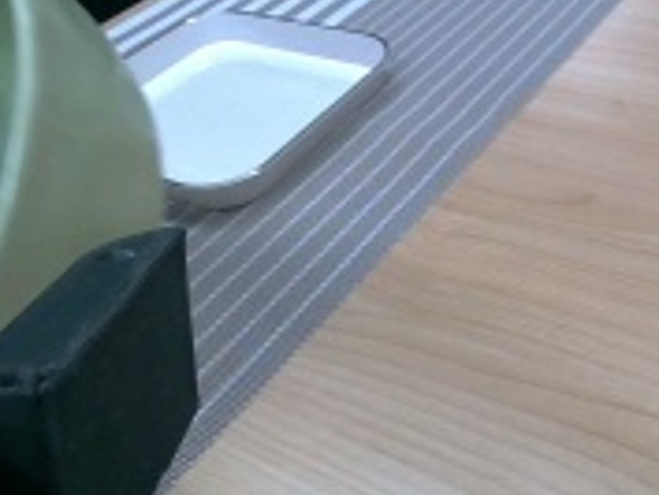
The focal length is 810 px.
1. From the camera's viewpoint, is pixel (377, 9) closer in than pixel (236, 258)?
No
2. So how far away from us is pixel (623, 467) in this picture? A rough figure will do. Say it as you would aloud.
Twenty-four centimetres
3. I'd like the distance from the camera to pixel (292, 80). A rough figure will do. Say it as you would aloud.
Forty-six centimetres
4. From where this photo was taken, how far away is pixel (158, 370)? A rough figure will do. Say it as you would aloud.
Nine centimetres
5. Tell me the distance from the viewpoint to pixel (470, 489). A rough figure will do. Say it as you would aloud.
Twenty-four centimetres
